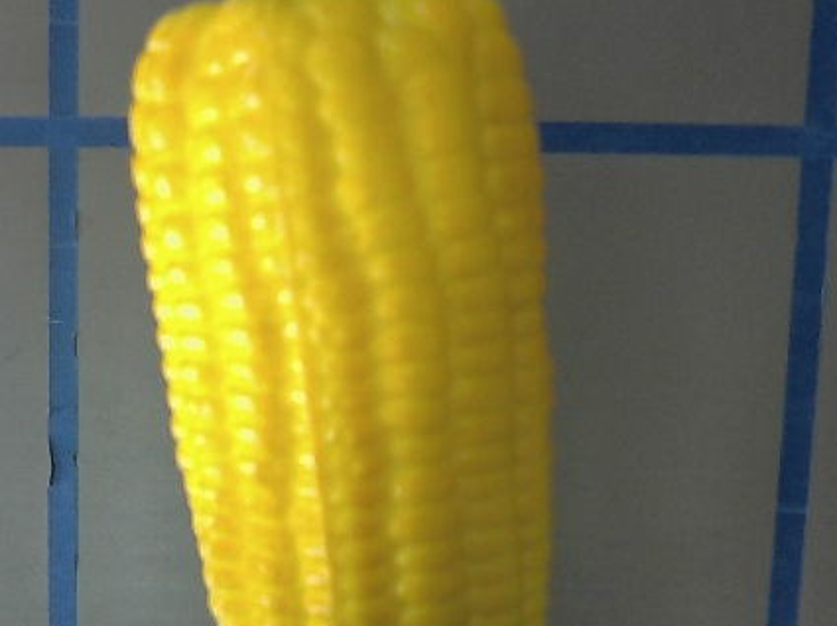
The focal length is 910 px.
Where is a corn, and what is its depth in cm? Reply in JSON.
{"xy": [341, 209], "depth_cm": 9.6}
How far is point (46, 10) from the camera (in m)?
0.292
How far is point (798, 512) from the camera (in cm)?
29.2
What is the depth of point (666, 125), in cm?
28.2
